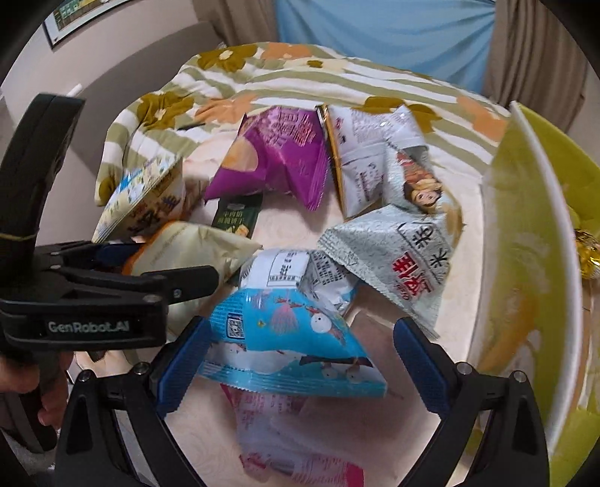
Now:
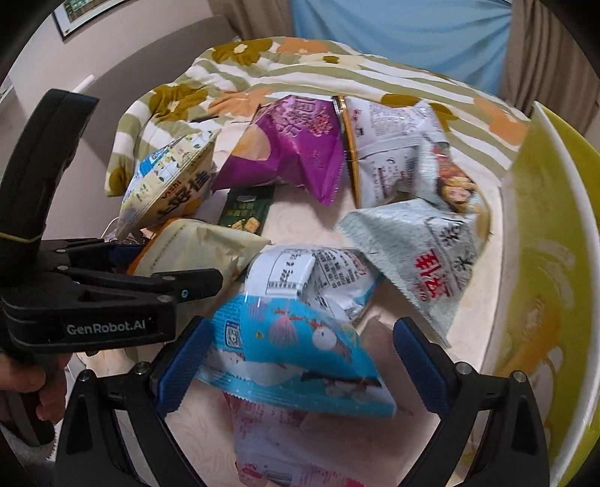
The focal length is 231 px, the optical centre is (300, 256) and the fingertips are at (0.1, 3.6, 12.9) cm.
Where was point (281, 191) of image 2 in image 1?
[270, 198]
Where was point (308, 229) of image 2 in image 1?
[297, 232]
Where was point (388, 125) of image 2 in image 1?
[369, 132]
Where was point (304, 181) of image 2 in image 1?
[291, 189]
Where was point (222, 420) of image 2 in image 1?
[224, 418]
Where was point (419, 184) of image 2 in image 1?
[387, 191]
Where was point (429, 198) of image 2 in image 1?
[399, 203]
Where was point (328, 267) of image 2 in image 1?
[319, 265]
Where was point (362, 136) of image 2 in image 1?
[344, 144]
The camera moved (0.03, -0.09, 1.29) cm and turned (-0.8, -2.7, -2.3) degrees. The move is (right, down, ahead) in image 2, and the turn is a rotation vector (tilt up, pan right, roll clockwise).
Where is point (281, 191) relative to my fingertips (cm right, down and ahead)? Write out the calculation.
In image 1: (270, 198)
Lens distortion: small
Corrected for the turn = (270, 198) rotated by (0.8, 2.7, 2.3) degrees = (283, 194)
Disparity in y = 194 - 191 = 3 px, too small to triangulate
Estimated depth ≈ 22.3 cm
Right of the camera = (x - centre x) * depth / focal length = (281 - 300) * 22.3 / 231 = -1.8 cm
Down from the camera = (y - centre y) * depth / focal length = (191 - 256) * 22.3 / 231 = -6.3 cm
Offset = (right, down, depth) - fingertips = (-1.8, -6.3, 22.3) - (0.1, 3.6, 12.9) = (-1.9, -9.9, 9.4) cm
Between the fingers? no
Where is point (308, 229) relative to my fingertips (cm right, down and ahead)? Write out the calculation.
In image 1: (297, 232)
Lens distortion: small
Corrected for the turn = (297, 232) rotated by (0.8, 2.7, 2.3) degrees = (309, 229)
Disparity in x = 309 - 308 = 1 px, too small to triangulate
Estimated depth ≈ 19.9 cm
Right of the camera = (x - centre x) * depth / focal length = (308 - 300) * 19.9 / 231 = 0.7 cm
Down from the camera = (y - centre y) * depth / focal length = (229 - 256) * 19.9 / 231 = -2.3 cm
Offset = (right, down, depth) - fingertips = (0.7, -2.3, 19.9) - (0.1, 3.6, 12.9) = (0.6, -5.9, 7.0) cm
Between the fingers? no
